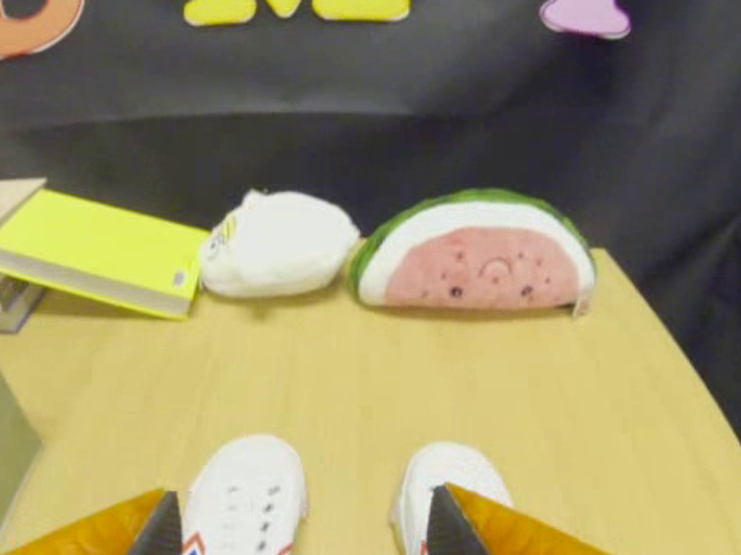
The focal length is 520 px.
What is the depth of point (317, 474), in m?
0.39
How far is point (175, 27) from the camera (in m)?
0.70
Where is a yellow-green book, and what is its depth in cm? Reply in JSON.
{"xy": [80, 247], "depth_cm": 58.0}
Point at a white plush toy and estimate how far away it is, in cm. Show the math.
Pixel: (272, 255)
Endpoints: (204, 244), (354, 244)
Size in pixels = 354 - 204 = 150 px
Physical size ≈ 18.0 cm
Distance = focal length · physical size / size in pixels = 520 · 18.0 / 150 = 62.4 cm
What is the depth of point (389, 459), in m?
0.40
